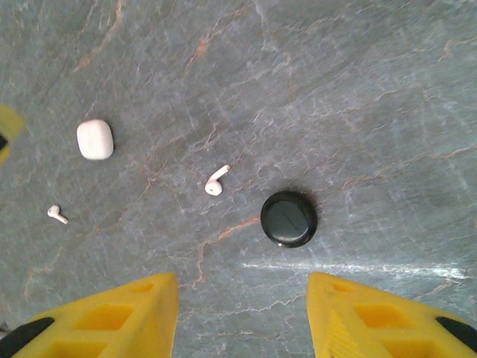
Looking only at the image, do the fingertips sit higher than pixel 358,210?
No.
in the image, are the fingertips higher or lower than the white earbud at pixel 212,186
The fingertips are lower in the image.
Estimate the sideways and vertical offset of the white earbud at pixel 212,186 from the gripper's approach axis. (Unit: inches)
The in-plane displacement from the gripper axis to the white earbud at pixel 212,186 amounts to 1.1 in to the left and 2.3 in down.
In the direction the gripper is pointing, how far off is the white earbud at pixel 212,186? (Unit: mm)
Looks like 178 mm.
